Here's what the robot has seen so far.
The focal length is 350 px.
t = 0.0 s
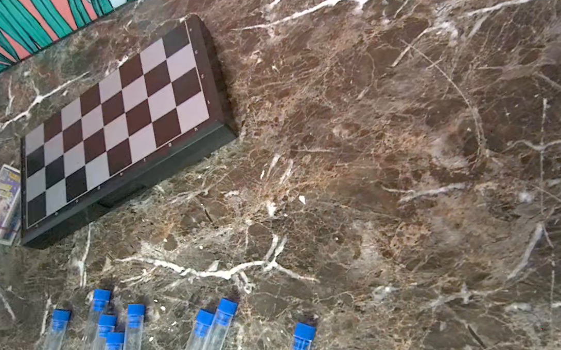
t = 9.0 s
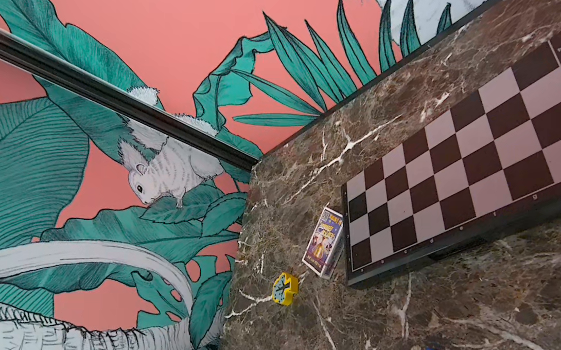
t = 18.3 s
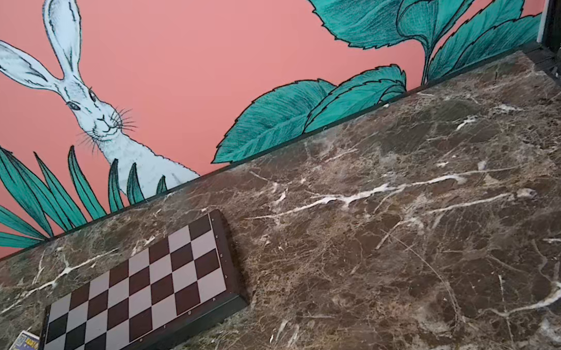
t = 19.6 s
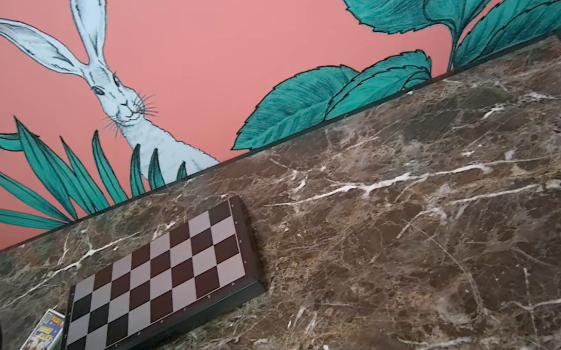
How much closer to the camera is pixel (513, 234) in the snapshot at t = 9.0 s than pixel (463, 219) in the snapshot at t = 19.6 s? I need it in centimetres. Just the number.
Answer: 5.4
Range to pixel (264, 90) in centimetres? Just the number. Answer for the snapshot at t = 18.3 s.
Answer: 54.2
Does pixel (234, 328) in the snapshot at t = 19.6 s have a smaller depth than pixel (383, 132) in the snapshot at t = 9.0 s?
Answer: Yes
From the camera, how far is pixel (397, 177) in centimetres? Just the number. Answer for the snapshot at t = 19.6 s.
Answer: 42.8
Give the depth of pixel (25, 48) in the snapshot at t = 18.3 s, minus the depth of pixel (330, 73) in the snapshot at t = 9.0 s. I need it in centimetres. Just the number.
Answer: -13.1
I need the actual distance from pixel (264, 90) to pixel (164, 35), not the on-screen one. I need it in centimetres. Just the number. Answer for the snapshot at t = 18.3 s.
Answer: 14.7
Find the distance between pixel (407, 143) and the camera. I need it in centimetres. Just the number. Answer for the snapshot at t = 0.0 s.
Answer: 28.9
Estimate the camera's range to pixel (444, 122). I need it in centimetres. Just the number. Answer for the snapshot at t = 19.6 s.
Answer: 45.5
